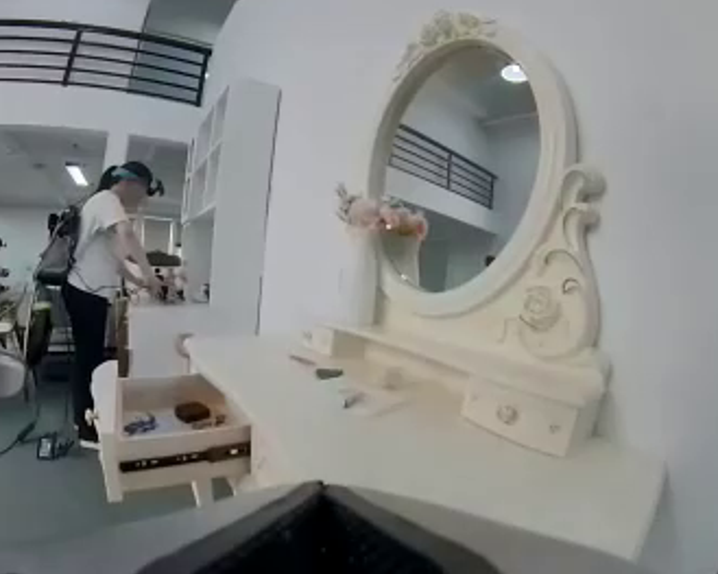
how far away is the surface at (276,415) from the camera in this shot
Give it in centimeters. Approximately 43.4 centimeters
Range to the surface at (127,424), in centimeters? Approximately 54.8 centimeters
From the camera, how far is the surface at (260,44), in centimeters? Approximately 187.1 centimeters
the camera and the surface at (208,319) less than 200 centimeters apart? Yep
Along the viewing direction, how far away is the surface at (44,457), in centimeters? Approximately 106.6 centimeters
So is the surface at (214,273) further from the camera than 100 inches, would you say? Nope
